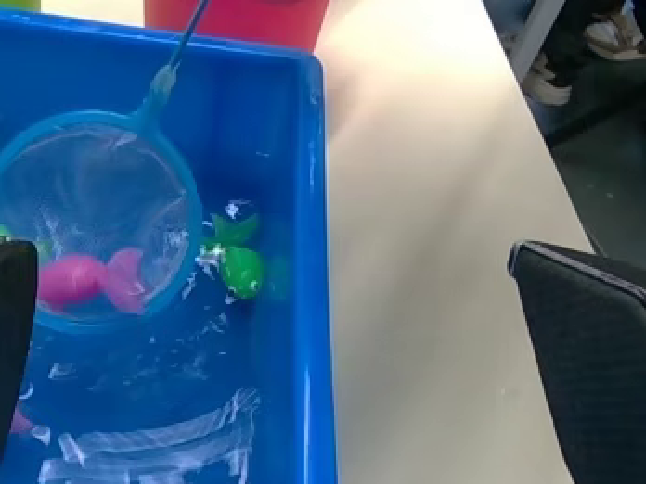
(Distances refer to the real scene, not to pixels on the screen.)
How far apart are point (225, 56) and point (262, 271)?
7.4cm

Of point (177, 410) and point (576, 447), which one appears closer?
point (576, 447)

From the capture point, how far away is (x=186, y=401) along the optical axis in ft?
0.703

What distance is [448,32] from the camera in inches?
18.05

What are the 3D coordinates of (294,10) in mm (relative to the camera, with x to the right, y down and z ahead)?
(-12, -94, 294)

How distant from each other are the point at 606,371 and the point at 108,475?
0.154m

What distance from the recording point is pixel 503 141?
1.256ft

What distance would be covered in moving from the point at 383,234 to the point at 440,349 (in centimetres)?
6.4

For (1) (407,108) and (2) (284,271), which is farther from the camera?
(1) (407,108)

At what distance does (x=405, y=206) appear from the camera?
1.083 feet

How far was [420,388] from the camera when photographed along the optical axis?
0.247 m

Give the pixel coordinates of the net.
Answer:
(91, 217)

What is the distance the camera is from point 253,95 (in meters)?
0.255

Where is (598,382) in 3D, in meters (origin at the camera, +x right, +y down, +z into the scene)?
(0.029, 0.015, 0.079)

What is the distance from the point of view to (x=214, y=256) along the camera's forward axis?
0.832 feet

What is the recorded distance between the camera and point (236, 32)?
0.295 metres

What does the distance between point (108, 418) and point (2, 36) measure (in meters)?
0.136

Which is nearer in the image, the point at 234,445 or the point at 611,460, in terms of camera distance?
the point at 611,460
